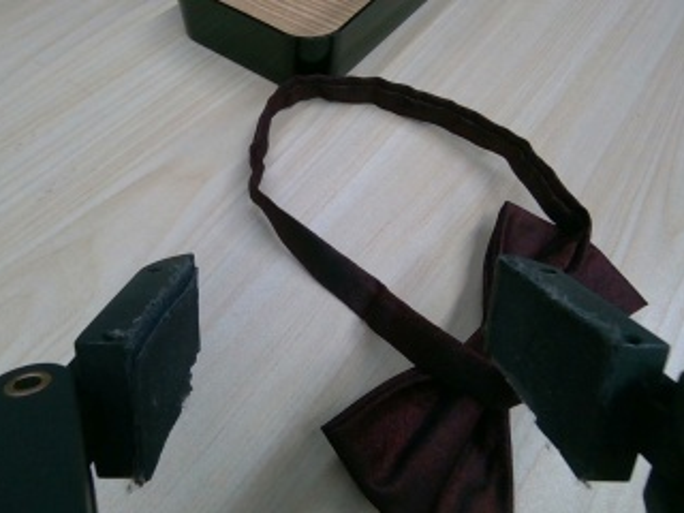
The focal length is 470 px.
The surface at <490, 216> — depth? 7.7 inches
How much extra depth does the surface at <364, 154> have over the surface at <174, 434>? 2.6 inches
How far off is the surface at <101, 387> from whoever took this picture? 2.6 inches
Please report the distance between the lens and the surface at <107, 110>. 8.3 inches
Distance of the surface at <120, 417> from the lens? 2.6 inches
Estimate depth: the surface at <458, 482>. 5.4 inches
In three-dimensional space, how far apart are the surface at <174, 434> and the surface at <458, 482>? 3.4 inches
